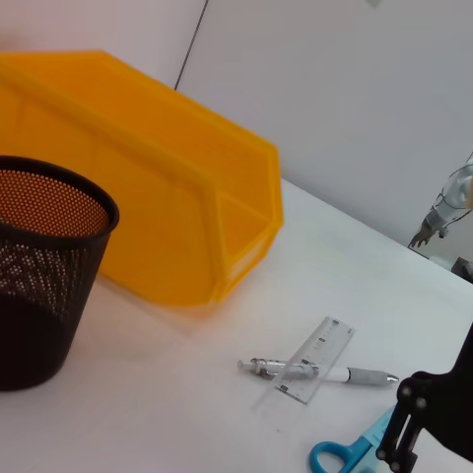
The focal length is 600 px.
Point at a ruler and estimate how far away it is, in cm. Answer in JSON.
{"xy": [328, 340], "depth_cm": 51.1}
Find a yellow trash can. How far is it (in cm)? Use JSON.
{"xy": [192, 181], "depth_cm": 39.4}
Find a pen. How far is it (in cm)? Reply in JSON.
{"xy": [267, 369], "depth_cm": 43.2}
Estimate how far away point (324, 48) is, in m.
0.795
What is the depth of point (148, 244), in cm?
42.5
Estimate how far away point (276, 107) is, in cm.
83.5
